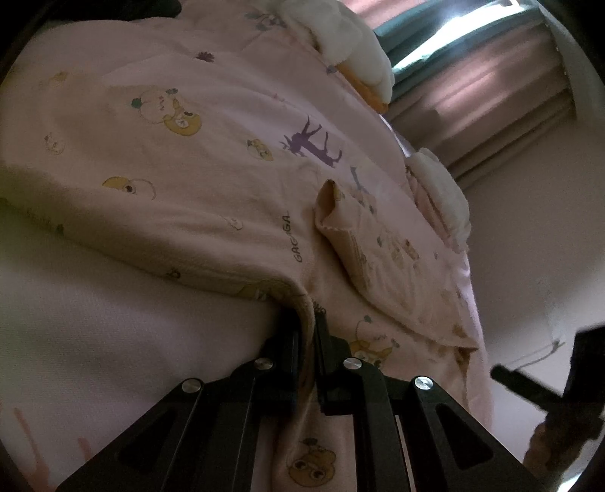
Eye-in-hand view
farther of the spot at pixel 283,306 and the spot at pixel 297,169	The spot at pixel 297,169
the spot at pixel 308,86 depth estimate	14 inches
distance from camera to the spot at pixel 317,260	5 inches
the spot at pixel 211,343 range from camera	3 inches
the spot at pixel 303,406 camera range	3 inches
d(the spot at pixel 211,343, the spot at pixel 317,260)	3 inches
